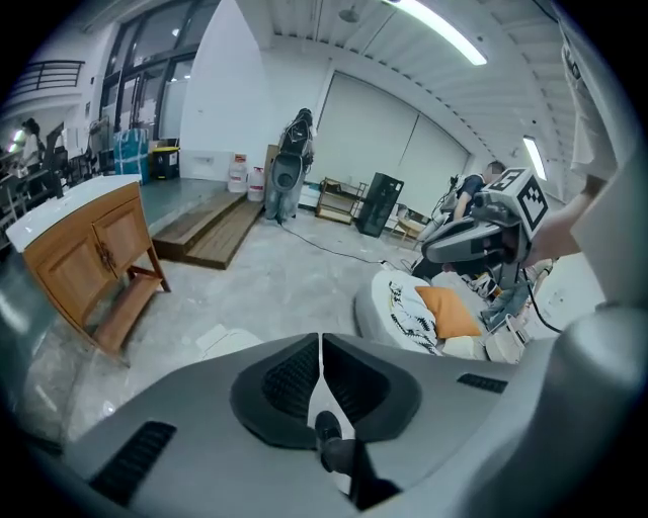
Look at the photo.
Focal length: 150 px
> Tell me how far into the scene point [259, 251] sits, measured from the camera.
1.401 m.
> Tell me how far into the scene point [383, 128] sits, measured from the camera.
2.099 m.
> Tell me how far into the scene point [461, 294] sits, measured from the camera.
1.961 m.
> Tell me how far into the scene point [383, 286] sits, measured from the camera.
1.098 m.
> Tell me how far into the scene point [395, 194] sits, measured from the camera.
2.193 m.
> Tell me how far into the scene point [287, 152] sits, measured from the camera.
1.407 m.
